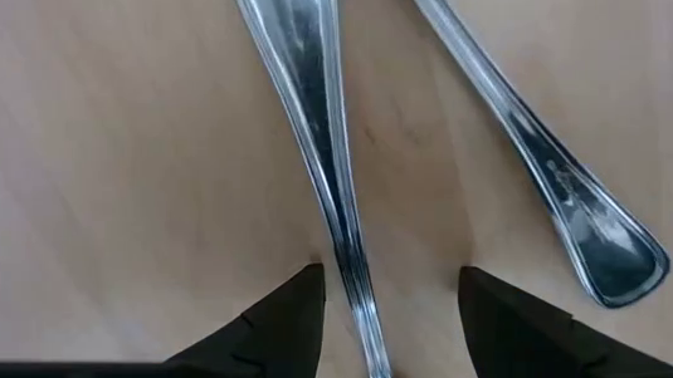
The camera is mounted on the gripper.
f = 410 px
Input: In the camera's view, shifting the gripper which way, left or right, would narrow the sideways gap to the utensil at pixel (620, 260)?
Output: right
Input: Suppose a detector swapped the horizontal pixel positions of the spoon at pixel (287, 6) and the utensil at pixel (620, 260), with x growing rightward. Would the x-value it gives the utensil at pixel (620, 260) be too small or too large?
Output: too small
